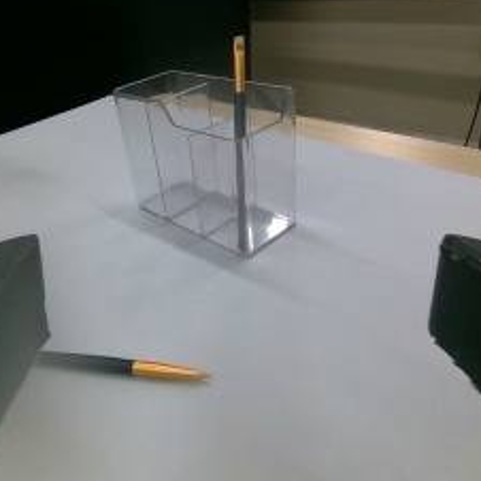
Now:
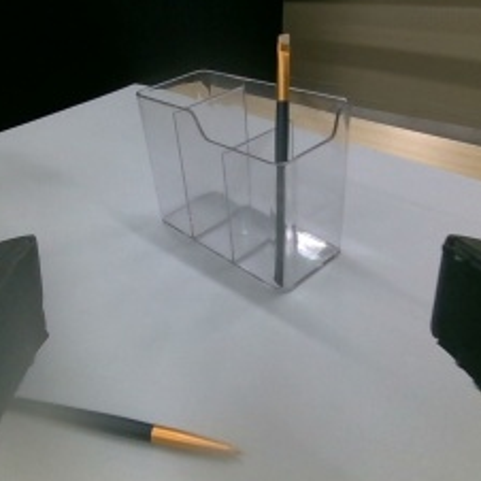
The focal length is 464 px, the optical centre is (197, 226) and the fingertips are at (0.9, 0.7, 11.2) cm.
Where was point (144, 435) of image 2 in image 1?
[127, 370]
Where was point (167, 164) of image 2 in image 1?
[141, 156]
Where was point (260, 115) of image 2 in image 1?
[223, 108]
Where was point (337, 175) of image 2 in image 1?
[289, 154]
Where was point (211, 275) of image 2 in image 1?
[183, 247]
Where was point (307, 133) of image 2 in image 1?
[263, 119]
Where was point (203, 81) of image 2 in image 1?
[171, 81]
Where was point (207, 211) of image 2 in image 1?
[179, 197]
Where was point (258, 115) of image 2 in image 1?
[221, 108]
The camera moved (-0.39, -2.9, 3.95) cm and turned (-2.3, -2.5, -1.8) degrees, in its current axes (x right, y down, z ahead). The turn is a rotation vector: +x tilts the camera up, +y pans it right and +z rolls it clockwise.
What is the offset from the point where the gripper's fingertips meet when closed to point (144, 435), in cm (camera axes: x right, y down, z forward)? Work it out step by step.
In image 1: (127, 370)
Lens distortion: small
Corrected for the turn = (127, 370) rotated by (2.3, 2.5, 1.8) degrees = (144, 347)
Parallax in y = 347 − 435 = -88 px
Pixels from centre = 347 − 226 = 121 px
Depth = (focal length × move down − pixels from centre × move ahead) ÷ parallax = (464 × (-2.9) − 121 × 3.95) ÷ (-88) = (-1345.6 − 477.95) ÷ (-88) = -1823.55 ÷ (-88) = 20.7 cm
Right of the camera = (x − centre x) × depth ÷ focal length = (144 − 197) × 20.7 ÷ 464 = -2.4 cm
Down from the camera = (y − centre y) × depth ÷ focal length = (435 − 226) × 20.7 ÷ 464 = 9.3 cm
Offset = (right, down, depth) − fingertips = (-2.4, 9.3, 20.7) − (0.9, 0.7, 11.2) = (-3.3, 8.6, 9.5) cm
Between the fingers? no
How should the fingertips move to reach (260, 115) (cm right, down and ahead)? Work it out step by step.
In image 1: (223, 108)
Lens distortion: small
Corrected for the turn = (223, 108) rotated by (2.3, 2.5, 1.8) degrees = (248, 89)
Parallax in y = 89 − 115 = -26 px
Pixels from centre = 89 − 226 = -137 px
Depth = (focal length × move down − pixels from centre × move ahead) ÷ parallax = (464 × (-2.9) − (-137) × 3.95) ÷ (-26) = (-1345.6 − (-541.15)) ÷ (-26) = -804.45 ÷ (-26) = 30.9 cm
Right of the camera = (x − centre x) × depth ÷ focal length = (260 − 197) × 30.9 ÷ 464 = 4.2 cm
Down from the camera = (y − centre y) × depth ÷ focal length = (115 − 226) × 30.9 ÷ 464 = -7.4 cm
Offset = (right, down, depth) − fingertips = (4.2, -7.4, 30.9) − (0.9, 0.7, 11.2) = (3.3, -8.1, 19.7) cm
Between the fingers? no
